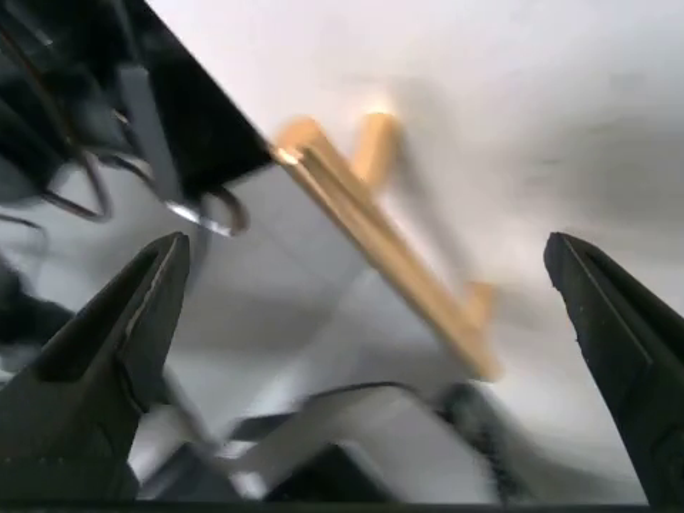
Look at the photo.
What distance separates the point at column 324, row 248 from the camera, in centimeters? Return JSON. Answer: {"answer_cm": 87.6}
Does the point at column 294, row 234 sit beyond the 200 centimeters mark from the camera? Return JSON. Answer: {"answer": false}
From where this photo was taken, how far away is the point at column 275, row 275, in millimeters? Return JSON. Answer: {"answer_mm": 847}
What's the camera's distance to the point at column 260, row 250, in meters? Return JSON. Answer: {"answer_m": 0.800}
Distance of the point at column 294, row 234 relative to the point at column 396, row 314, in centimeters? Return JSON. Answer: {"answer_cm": 25.1}
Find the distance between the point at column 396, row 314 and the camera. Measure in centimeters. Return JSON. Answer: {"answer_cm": 89.6}
